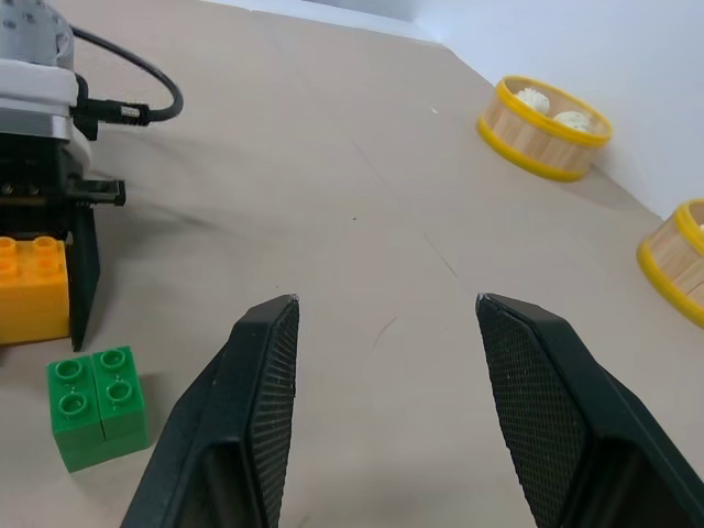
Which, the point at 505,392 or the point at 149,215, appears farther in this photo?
the point at 149,215

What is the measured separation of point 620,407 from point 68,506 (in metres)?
0.189

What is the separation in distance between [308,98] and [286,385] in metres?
0.448

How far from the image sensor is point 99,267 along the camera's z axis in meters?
0.220

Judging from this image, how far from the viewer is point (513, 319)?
0.080m

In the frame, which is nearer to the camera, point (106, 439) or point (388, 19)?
point (106, 439)

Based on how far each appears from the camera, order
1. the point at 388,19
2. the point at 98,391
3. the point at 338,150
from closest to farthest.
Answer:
the point at 98,391 < the point at 338,150 < the point at 388,19

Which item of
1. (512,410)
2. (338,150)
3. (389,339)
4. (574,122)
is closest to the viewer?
(512,410)

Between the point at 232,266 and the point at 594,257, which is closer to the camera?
the point at 232,266

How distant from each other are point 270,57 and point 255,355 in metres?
0.542

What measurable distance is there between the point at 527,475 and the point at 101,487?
0.548 ft

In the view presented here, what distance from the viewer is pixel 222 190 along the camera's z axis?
31.2 cm

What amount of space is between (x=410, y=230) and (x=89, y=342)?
23.8 cm

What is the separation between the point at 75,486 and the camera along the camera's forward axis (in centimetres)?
16.8

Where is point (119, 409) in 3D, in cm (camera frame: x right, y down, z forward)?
(-8.2, 5.3, 15.5)

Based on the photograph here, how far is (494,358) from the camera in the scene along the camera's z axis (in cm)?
9.3

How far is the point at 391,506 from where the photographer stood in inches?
7.28

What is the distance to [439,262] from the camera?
0.333 m

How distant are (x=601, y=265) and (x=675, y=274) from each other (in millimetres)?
66

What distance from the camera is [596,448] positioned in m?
0.059

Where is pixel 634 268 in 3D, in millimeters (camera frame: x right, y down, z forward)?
(287, 7, 437)

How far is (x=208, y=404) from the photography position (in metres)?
0.064

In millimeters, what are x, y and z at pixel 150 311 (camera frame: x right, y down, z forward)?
(-103, 26, 226)
